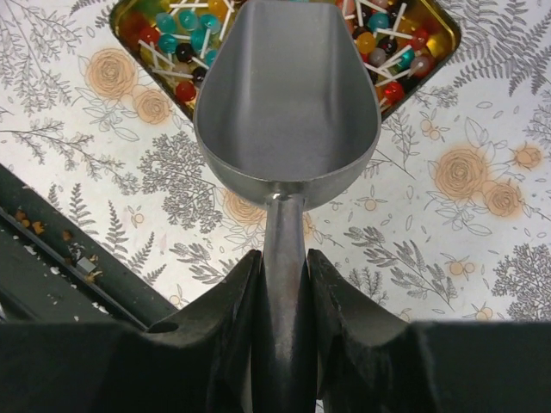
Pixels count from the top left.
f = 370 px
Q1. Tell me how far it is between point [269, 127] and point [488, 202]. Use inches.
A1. 8.4 in

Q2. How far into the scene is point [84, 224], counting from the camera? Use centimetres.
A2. 30.8 cm

